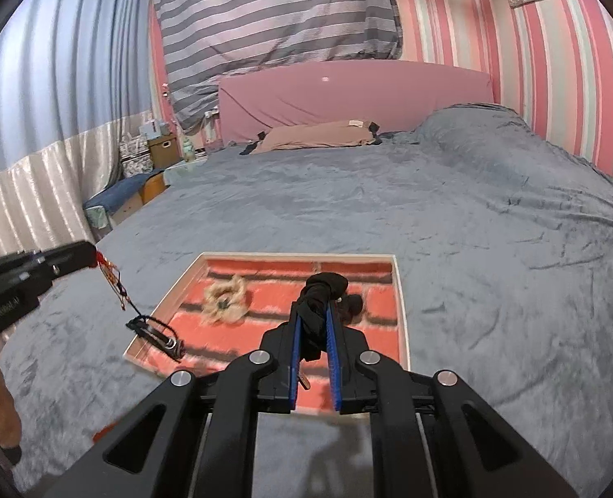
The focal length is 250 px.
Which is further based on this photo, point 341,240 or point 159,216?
point 159,216

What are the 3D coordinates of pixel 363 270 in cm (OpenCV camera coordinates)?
(8.8, 3.3, 38.0)

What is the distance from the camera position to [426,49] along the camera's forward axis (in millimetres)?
1201

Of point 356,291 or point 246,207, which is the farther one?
point 246,207

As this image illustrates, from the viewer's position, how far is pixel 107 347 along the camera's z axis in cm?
28.3

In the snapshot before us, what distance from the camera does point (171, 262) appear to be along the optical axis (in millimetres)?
475

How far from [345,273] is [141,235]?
1.899ft

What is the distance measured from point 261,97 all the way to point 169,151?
92.0 cm

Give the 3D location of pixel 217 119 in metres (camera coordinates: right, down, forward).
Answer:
(-0.692, -0.999, 1.693)

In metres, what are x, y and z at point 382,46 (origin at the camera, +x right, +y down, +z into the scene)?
(0.496, -1.334, 1.218)

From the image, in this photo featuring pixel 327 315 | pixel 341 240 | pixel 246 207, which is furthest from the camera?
pixel 246 207

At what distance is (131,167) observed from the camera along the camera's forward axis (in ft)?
5.118

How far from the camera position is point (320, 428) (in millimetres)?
194

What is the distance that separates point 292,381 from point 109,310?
466 mm

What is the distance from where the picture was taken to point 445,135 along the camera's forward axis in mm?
1012

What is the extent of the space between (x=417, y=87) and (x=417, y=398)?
5.826 ft

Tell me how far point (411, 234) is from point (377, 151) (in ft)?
2.503

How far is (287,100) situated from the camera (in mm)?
1486

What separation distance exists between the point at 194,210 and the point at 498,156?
97.6 cm

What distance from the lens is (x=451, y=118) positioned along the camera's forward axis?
1.088 meters

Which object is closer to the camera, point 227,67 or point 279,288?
point 279,288

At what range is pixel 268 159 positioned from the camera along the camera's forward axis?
1.121 metres

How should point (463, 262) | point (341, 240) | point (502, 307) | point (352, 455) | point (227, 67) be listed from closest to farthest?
point (352, 455), point (502, 307), point (463, 262), point (341, 240), point (227, 67)
